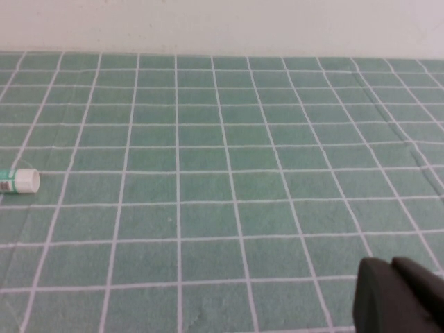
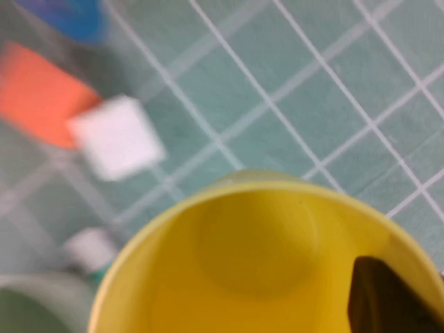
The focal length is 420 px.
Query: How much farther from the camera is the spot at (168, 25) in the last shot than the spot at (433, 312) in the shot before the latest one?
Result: 177 mm
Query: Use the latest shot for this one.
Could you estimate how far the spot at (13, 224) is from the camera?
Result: 259 mm
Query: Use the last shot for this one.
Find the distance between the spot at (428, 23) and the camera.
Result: 271 mm
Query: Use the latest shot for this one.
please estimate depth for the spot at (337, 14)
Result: 270 mm
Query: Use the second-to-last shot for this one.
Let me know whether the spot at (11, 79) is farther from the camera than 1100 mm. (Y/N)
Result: N
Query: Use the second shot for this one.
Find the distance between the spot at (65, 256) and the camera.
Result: 259 mm
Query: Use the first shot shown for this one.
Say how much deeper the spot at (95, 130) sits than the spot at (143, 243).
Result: 95 mm
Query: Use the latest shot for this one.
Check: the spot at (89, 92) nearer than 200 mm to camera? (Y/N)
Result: N
